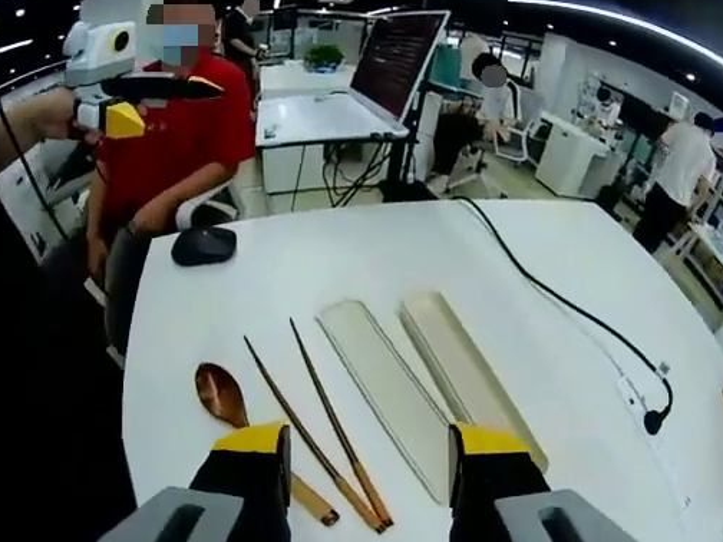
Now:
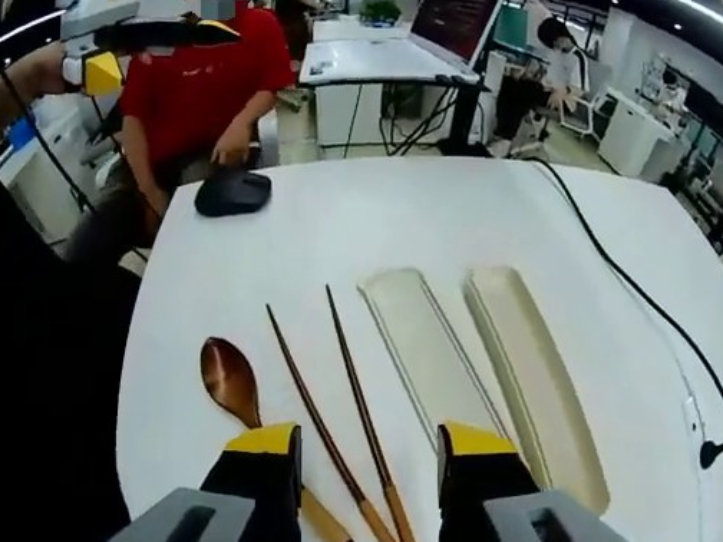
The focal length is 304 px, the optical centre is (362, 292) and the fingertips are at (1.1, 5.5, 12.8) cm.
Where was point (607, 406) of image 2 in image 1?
[537, 395]
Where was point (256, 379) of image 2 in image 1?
[241, 392]
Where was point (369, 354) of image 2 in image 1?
[328, 367]
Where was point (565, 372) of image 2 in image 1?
[491, 370]
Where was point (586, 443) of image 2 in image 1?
[520, 426]
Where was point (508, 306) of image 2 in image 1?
[436, 322]
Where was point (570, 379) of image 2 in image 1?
[495, 375]
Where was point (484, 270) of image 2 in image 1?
[413, 296]
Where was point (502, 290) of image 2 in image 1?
[430, 310]
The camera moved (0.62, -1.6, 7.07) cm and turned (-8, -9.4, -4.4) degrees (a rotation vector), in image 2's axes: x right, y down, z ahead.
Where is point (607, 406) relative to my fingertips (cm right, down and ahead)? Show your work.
In image 1: (537, 395)
Lens distortion: too large to triangulate
Estimated depth: about 19.8 cm
Right of the camera: about 22.7 cm
Down from the camera: about 10.5 cm
Offset = (right, down, depth) - fingertips = (22.7, 10.5, 19.8) - (1.1, 5.5, 12.8) = (21.6, 5.0, 7.0) cm
If I closed now, would that point be between the fingertips? no
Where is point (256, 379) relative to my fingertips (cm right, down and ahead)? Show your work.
In image 1: (241, 392)
Lens distortion: too large to triangulate
Estimated depth: about 21.6 cm
Right of the camera: about -8.1 cm
Down from the camera: about 6.6 cm
Offset = (right, down, depth) - fingertips = (-8.1, 6.6, 21.6) - (1.1, 5.5, 12.8) = (-9.2, 1.1, 8.8) cm
If I closed now, would that point be between the fingertips? no
